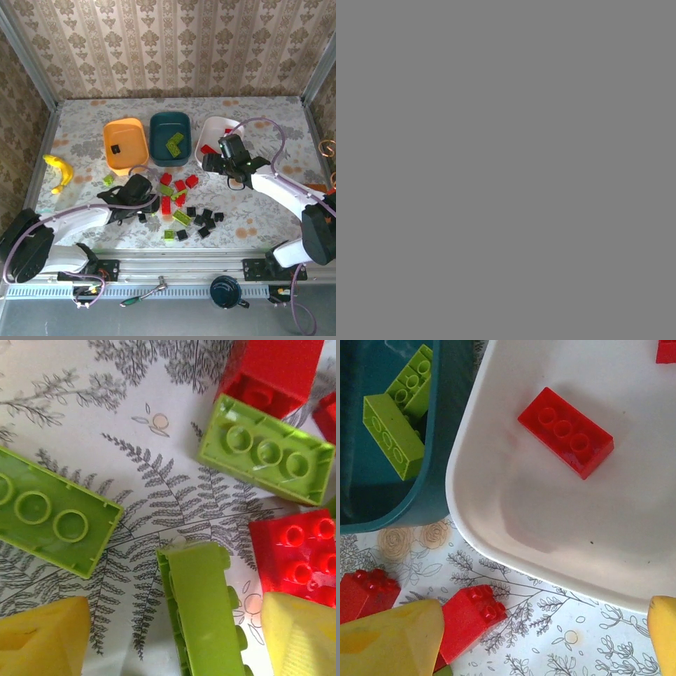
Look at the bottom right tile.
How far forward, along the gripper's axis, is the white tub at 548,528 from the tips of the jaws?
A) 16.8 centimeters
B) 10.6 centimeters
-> B)
